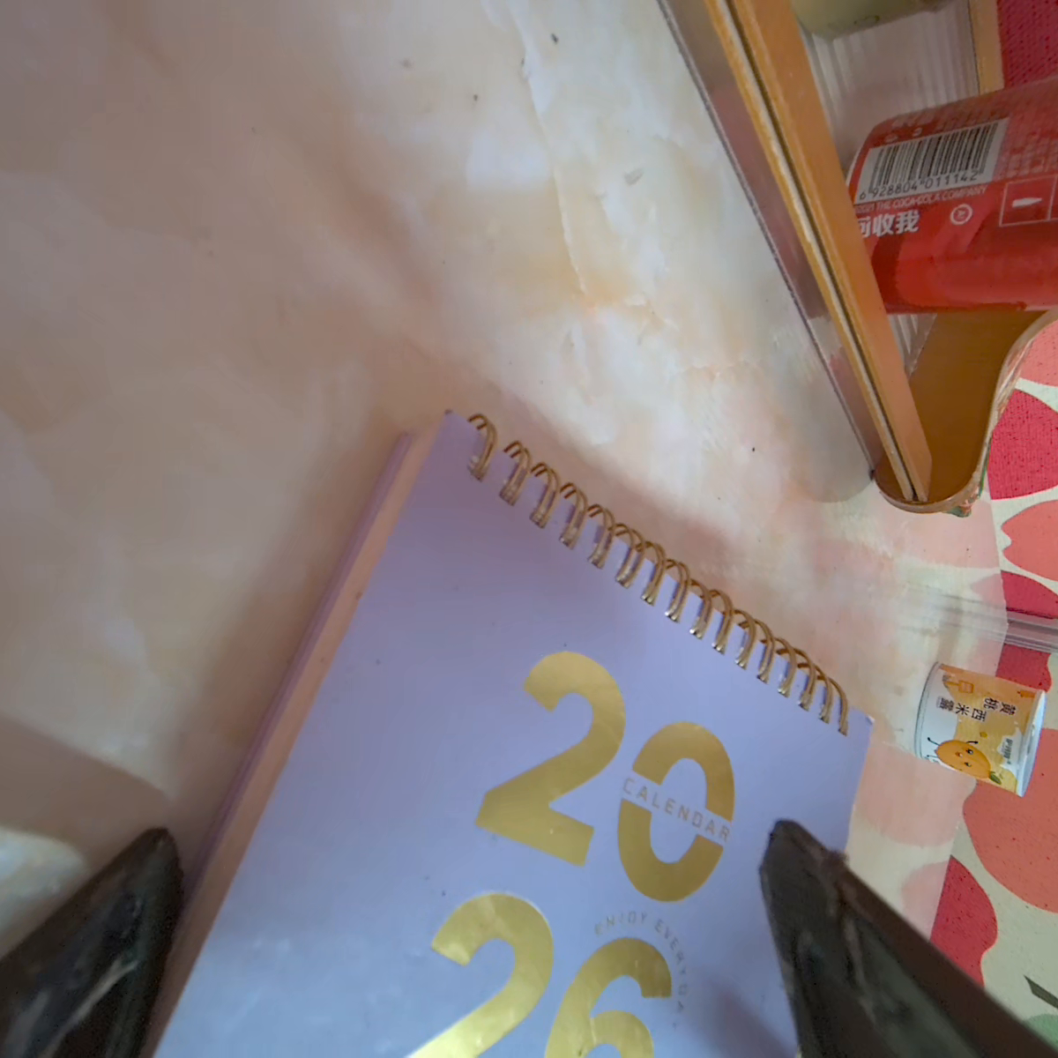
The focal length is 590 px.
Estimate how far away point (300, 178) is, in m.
0.10
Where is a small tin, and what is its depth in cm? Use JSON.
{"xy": [980, 714], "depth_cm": 43.5}
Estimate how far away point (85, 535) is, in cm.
8.4
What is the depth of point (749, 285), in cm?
19.8
